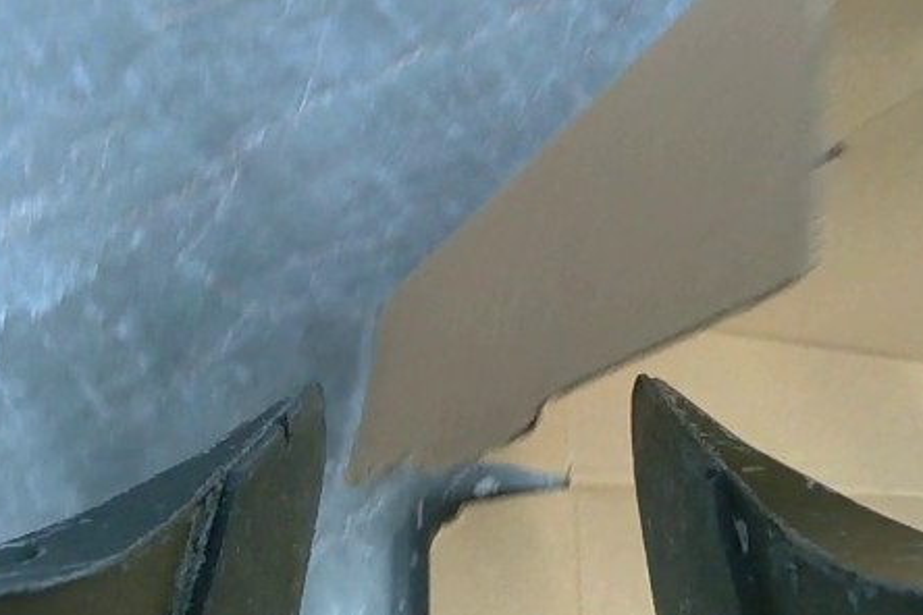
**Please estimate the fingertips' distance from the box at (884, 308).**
Approximately 19.6 cm

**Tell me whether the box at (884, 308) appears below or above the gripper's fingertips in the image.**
Above

